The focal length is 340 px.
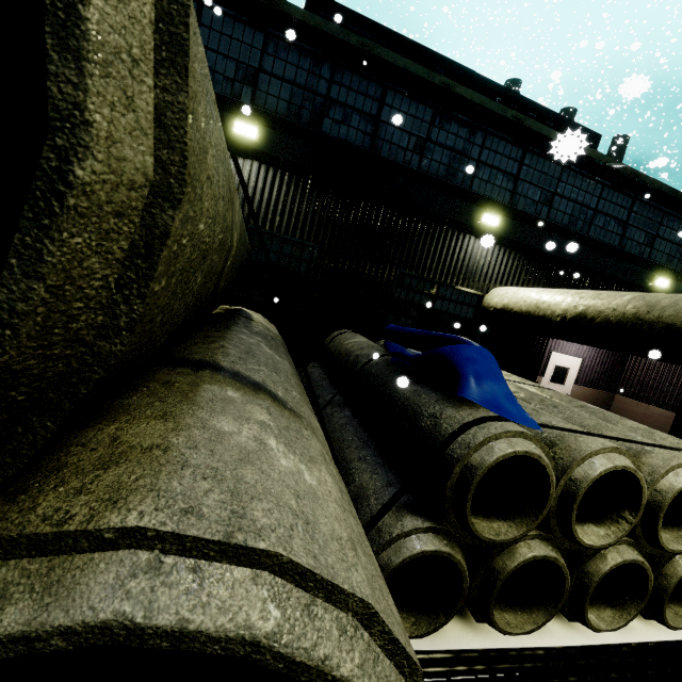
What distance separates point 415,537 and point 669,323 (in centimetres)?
502

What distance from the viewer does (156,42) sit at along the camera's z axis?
0.60 metres

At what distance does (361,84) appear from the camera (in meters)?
7.43

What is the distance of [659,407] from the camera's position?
11.9 m

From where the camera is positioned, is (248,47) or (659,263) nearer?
(248,47)

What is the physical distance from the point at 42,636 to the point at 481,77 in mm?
14506

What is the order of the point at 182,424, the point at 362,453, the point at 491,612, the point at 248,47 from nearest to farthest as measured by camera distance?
the point at 182,424 → the point at 491,612 → the point at 362,453 → the point at 248,47

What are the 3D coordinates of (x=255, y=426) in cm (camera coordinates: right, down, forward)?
(-37, 37, 149)

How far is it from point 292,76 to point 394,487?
8.03 m

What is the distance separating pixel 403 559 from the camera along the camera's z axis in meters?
2.62

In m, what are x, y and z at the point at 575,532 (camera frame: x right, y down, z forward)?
(2.07, 1.69, 3.01)

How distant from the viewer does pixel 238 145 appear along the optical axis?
6.95 m

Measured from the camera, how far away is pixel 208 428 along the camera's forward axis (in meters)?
1.30

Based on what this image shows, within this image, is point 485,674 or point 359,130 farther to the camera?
point 359,130

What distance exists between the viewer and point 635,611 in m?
3.44

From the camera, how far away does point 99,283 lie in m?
0.63

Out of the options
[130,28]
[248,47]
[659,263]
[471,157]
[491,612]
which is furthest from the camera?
[659,263]

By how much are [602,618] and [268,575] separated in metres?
4.50

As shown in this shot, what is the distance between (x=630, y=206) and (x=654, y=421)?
24.9ft

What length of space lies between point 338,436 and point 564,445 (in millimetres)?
2460

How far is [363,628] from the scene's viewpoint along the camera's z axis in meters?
0.95

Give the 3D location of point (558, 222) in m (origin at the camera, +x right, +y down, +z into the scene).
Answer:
(5.89, -3.21, 9.21)
